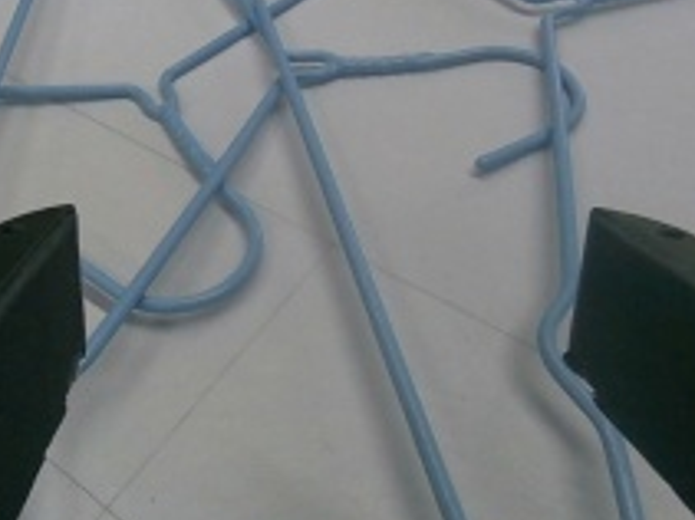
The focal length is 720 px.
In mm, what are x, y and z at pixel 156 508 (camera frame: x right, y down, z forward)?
(-43, 56, 160)

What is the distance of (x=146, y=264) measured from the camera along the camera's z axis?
196 millimetres

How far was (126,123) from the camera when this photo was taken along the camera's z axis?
23.4 centimetres

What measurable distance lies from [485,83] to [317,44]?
63 mm

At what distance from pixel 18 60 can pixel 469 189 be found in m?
0.17

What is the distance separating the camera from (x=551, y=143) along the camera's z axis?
0.23 meters

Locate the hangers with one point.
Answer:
[291, 70]

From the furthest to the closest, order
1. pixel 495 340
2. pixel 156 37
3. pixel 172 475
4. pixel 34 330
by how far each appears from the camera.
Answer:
pixel 156 37
pixel 495 340
pixel 172 475
pixel 34 330

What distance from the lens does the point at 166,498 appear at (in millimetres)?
161

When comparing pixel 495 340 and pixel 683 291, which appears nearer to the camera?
pixel 683 291

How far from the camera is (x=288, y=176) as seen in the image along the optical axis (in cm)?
22.2

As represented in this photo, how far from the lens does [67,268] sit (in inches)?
3.54

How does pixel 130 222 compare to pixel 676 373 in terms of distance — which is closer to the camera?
pixel 676 373

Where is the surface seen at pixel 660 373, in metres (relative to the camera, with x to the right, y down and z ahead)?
(0.036, 0.013, 0.090)

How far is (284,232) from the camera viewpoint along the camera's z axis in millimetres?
209

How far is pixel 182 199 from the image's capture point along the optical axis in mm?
215

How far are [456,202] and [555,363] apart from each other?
57mm

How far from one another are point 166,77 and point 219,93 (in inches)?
0.81
